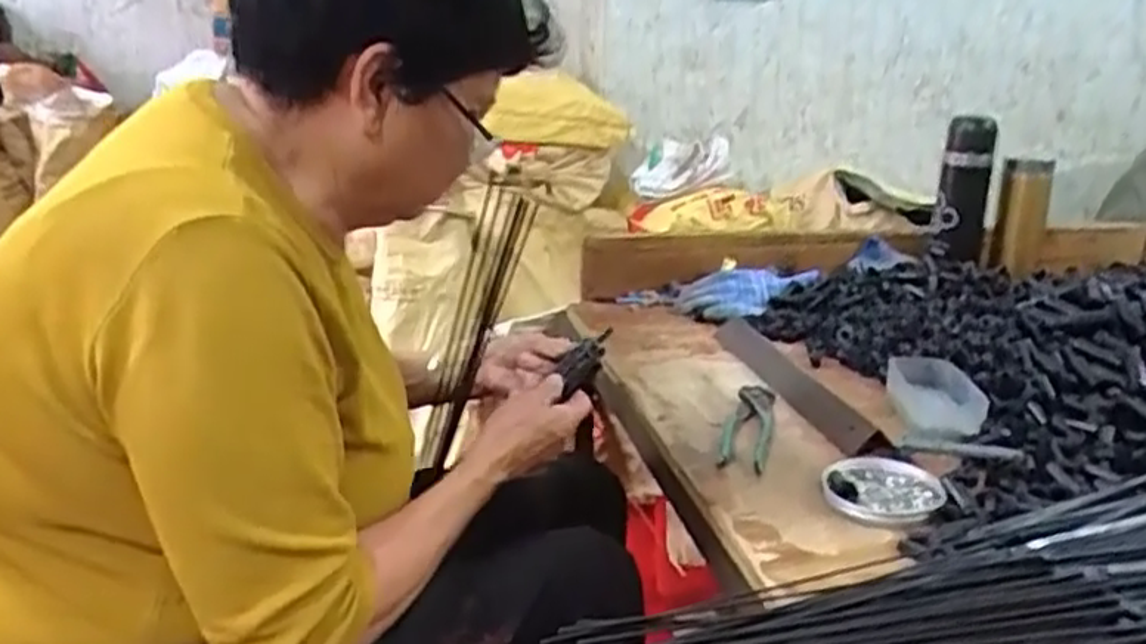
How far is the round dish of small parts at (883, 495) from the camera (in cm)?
73.9
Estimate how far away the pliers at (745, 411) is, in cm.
84.0
